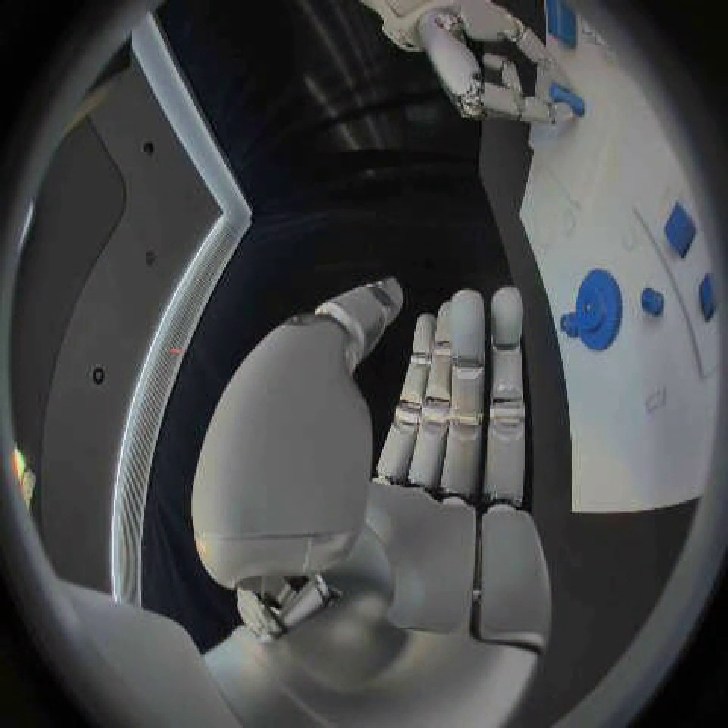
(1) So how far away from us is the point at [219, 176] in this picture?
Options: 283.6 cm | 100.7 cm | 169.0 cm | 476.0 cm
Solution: 100.7 cm
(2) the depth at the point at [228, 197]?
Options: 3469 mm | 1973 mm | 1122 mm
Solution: 1122 mm
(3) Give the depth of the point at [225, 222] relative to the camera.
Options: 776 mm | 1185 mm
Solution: 1185 mm
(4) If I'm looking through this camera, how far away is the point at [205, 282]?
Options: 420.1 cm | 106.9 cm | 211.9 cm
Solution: 106.9 cm
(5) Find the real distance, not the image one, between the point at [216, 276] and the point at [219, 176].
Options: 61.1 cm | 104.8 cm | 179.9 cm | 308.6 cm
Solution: 61.1 cm
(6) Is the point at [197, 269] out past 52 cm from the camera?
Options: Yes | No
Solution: Yes
